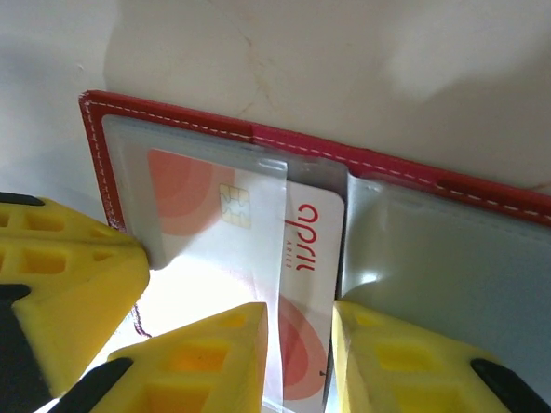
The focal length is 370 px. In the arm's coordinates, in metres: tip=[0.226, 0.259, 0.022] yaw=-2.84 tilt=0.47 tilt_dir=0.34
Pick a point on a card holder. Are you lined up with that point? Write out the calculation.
Card holder: at (480, 261)
Spot straight below the gripper: (305, 314)
Error right in the picture ≈ 0.036 m
Error up in the picture ≈ 0.028 m
Picture right, in the arm's axes = (cos(yaw), sin(yaw)) = (cos(-2.84), sin(-2.84)) = (-0.955, -0.297)
Picture up, in the arm's axes = (-sin(yaw), cos(yaw)) = (0.297, -0.955)
Move = error right · picture right + error up · picture up = 0.036 · (-0.955, -0.297) + 0.028 · (0.297, -0.955) = (-0.026, -0.037) m
Goal = tip + move = (0.226, 0.259) + (-0.026, -0.037) = (0.200, 0.222) m
Distance to move = √((-0.026)² + (-0.037)²) = 0.045 m
Lined up (within 0.02 m)? 0.045 ≥ 0.02, so no
